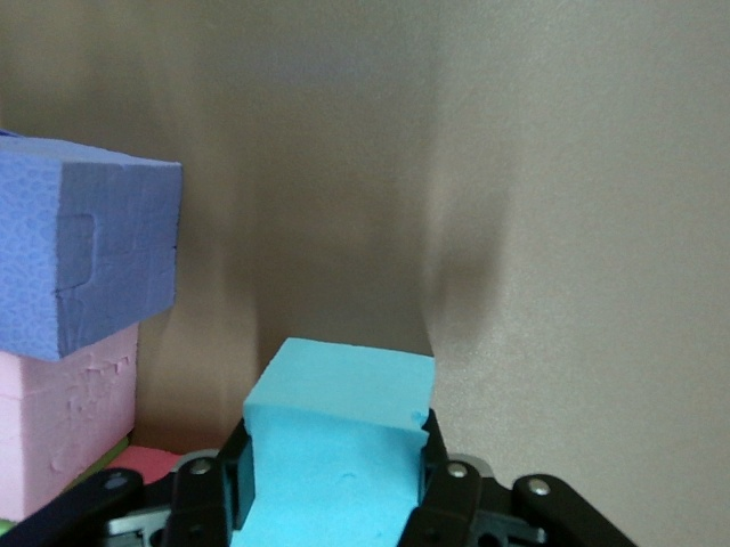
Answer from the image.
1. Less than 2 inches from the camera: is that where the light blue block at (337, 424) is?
no
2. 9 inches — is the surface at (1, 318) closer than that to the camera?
yes
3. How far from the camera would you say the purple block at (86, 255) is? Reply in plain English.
Approximately 5.2 inches.
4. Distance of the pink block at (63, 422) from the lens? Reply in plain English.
I'd say 6.1 inches.
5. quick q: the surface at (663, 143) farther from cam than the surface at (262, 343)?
no
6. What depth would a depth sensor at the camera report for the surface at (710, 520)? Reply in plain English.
7.2 inches.
